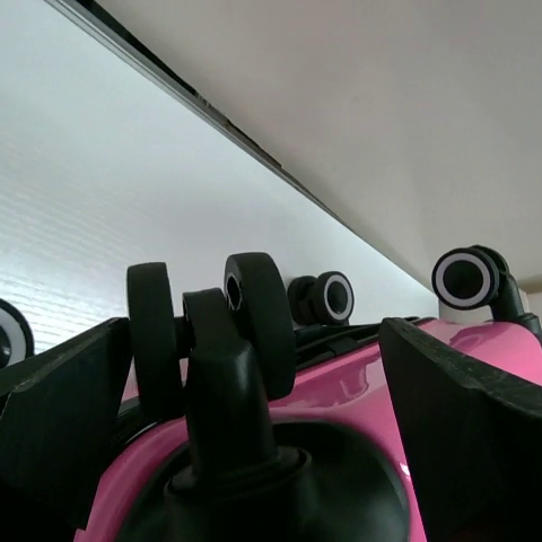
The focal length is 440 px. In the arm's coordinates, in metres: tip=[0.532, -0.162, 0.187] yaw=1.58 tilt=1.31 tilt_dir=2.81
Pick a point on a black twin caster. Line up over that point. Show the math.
Black twin caster: pixel (473, 279)
Going straight down, the gripper lands at: (27, 354)
Gap right in the picture ≈ 0.258 m
Gap up in the picture ≈ 0.066 m
Picture right, in the arm's axes = (cos(yaw), sin(yaw)) = (cos(1.58), sin(1.58)) = (-0.009, 1.000)
Picture up, in the arm's axes = (-sin(yaw), cos(yaw)) = (-1.000, -0.009)
Move = gap right × picture right + gap up × picture up = 0.258 × (-0.009, 1.000) + 0.066 × (-1.000, -0.009) = (-0.068, 0.257) m
Target = tip + move = (0.532, -0.162) + (-0.068, 0.257) = (0.464, 0.095) m
Distance to move = √((-0.068)² + 0.257²) = 0.266 m
Lined up before the move (within 0.02 m)? 0.266 ≥ 0.02, so no
